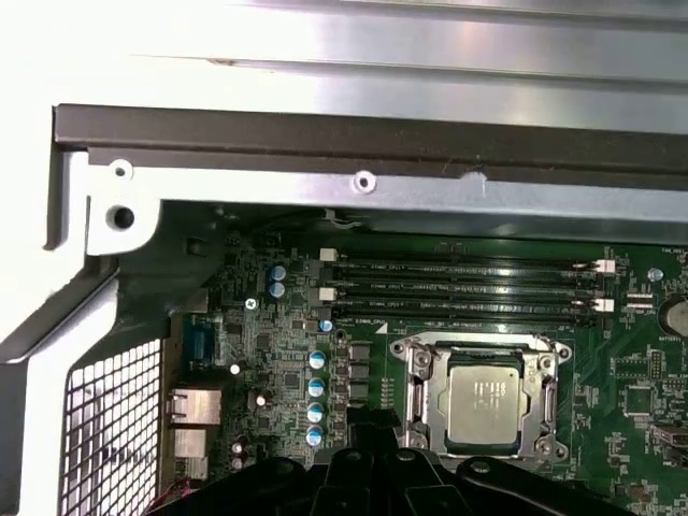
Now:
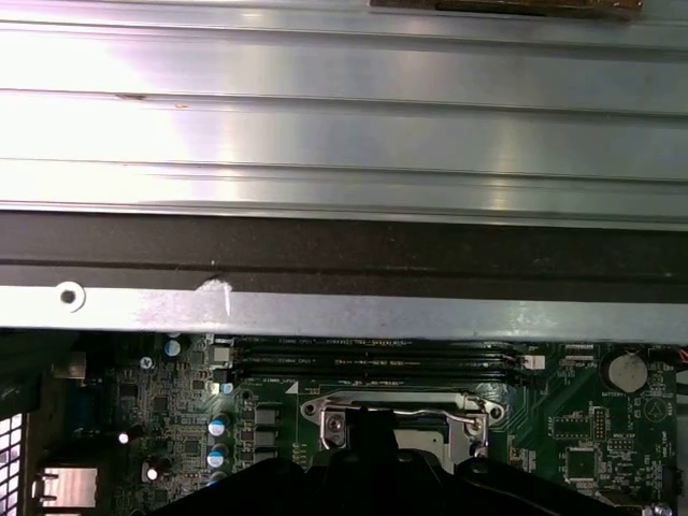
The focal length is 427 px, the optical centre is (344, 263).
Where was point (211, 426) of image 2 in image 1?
[311, 360]
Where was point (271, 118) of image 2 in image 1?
[355, 84]
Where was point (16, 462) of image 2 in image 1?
[157, 381]
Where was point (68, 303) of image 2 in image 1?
[363, 189]
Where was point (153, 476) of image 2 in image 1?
[261, 403]
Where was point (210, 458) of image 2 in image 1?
[311, 388]
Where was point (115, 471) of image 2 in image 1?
[225, 399]
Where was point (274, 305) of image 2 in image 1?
[518, 192]
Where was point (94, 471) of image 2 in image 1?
[218, 393]
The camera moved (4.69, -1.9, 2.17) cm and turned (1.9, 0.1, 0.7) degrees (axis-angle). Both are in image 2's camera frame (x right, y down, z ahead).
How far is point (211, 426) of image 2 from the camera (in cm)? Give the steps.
Match in image 1: (311, 360)
Lens distortion: small
With the camera's turn undone = (311, 360) rotated by (-1.9, -0.1, -0.7) degrees = (311, 375)
Parallax in x = 311 - 211 = 100 px
Pixels from centre = 311 - 344 = -33 px
Depth = (focal length · move right - pixels from centre · move ahead) / parallax = (427 · 4.69 - (-33) · 2.17) / 100 = (2002.63 - (-71.61)) / 100 = 2074.24 / 100 = 20.7 cm
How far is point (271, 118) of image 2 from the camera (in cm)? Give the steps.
Match in image 1: (355, 84)
Lens distortion: small
With the camera's turn undone = (355, 84) rotated by (-1.9, -0.1, -0.7) degrees = (352, 100)
Parallax in x = 352 - 271 = 81 px
Pixels from centre = 352 - 344 = 8 px
Depth = (focal length · move right - pixels from centre · move ahead) / parallax = (427 · 4.69 - 8 · 2.17) / 81 = (2002.63 - 17.36) / 81 = 1985.27 / 81 = 24.5 cm
